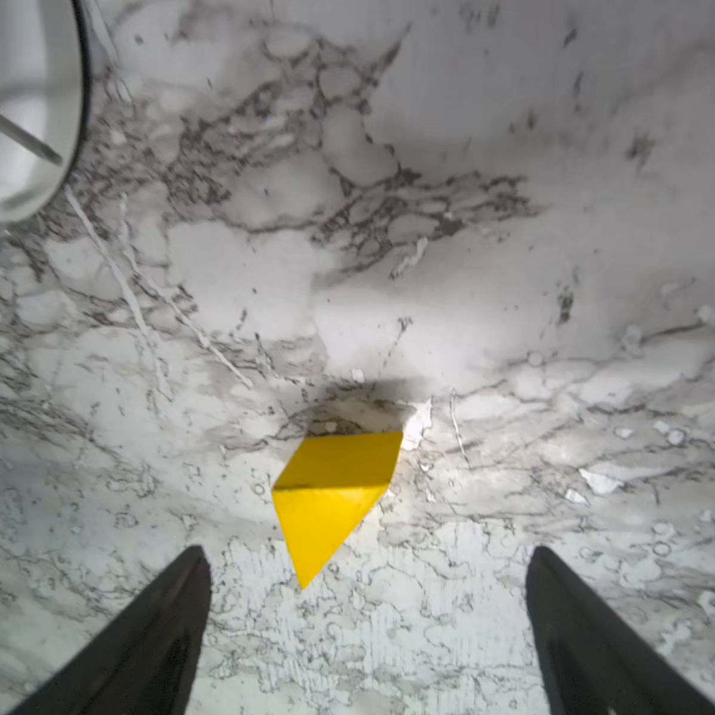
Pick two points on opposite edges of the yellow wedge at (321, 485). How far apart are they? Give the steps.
True span ≈ 3.3 cm
Edge pixels: (290, 459), (363, 520)
Apparent span = sqrt((363 - 290)^2 + (520 - 459)^2) = 95 px
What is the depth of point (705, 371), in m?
0.12
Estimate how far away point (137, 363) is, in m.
0.17
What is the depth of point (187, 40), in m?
0.12
